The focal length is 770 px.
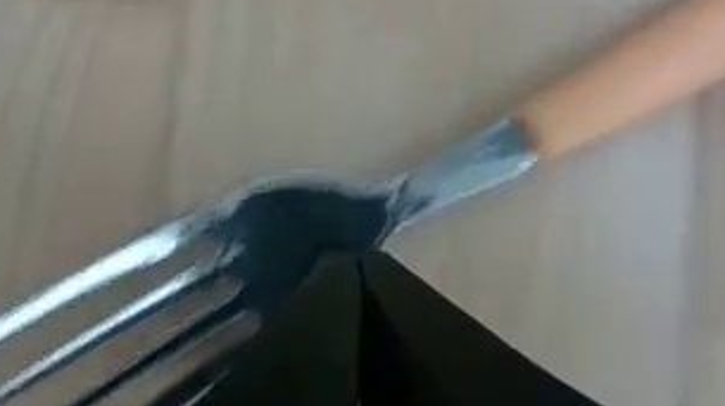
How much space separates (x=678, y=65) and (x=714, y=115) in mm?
19

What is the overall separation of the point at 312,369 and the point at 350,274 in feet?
0.091

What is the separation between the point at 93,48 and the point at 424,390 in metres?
0.069

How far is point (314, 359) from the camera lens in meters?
0.073

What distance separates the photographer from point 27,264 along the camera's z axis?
10.4 centimetres

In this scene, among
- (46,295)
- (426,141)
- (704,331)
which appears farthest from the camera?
(704,331)

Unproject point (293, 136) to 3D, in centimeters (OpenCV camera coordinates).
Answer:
(-1.1, -1.0, 11.9)

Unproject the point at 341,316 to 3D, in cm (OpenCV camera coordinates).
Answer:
(-0.3, 1.2, 8.4)

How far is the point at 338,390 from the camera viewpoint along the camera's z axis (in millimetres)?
68

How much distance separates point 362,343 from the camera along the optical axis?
0.089 metres

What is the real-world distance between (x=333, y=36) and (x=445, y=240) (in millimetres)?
38

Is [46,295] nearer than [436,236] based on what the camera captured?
Yes

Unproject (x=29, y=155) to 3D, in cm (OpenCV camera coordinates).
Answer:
(-4.7, -0.7, 10.4)

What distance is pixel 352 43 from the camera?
12.3 centimetres

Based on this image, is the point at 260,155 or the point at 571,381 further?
the point at 571,381

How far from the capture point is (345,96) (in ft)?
0.401

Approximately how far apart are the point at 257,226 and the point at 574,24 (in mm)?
68

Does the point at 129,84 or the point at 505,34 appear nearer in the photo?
the point at 129,84

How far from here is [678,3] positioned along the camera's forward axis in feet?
0.472

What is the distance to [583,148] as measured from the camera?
0.443 ft

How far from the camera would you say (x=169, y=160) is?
0.111 meters

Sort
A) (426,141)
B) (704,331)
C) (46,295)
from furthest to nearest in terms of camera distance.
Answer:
(704,331) > (426,141) > (46,295)

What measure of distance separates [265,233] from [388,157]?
0.024 meters
